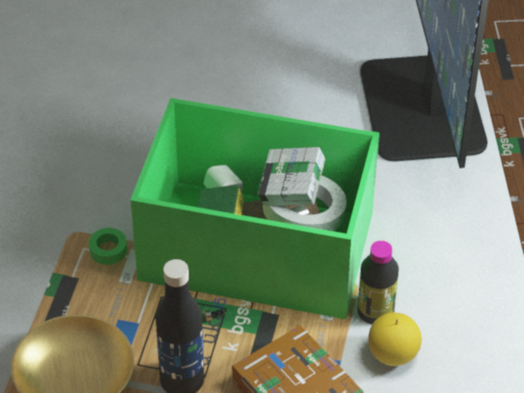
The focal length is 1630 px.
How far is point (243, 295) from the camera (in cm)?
226.7
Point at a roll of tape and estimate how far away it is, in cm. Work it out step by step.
Location: (107, 237)
Edge pixels: (89, 246), (126, 246)
Span in the image = 126 - 89 = 37 px
Actual span ≈ 5.2 cm
Distance = focal length * actual span / span in the image = 1630 * 5.2 / 37 = 229.1 cm
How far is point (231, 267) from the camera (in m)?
2.228
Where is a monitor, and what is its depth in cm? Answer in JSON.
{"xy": [420, 83], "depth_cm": 255.4}
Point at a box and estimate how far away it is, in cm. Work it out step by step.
Location: (291, 176)
Edge pixels: (263, 176), (320, 176)
Span in the image = 320 - 263 = 57 px
Actual span ≈ 7.9 cm
Distance = focal length * actual span / span in the image = 1630 * 7.9 / 57 = 225.9 cm
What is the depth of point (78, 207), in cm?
239.1
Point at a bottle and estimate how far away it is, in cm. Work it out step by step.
Location: (377, 282)
Edge pixels: (360, 280), (397, 284)
Span in the image = sqrt((397 - 360)^2 + (284 - 280)^2) = 37 px
Actual span ≈ 5.1 cm
Distance = focal length * actual span / span in the image = 1630 * 5.1 / 37 = 224.7 cm
